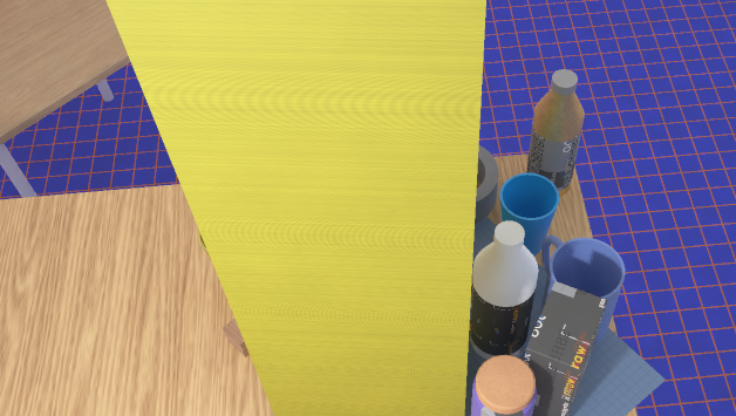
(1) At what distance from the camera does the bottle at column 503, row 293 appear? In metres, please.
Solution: 0.882 meters
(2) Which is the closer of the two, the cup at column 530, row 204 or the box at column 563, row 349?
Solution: The box
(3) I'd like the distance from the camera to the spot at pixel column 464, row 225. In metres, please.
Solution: 0.640 meters
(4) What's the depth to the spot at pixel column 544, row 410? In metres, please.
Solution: 0.936 meters
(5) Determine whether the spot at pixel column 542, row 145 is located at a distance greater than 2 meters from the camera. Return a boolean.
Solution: False
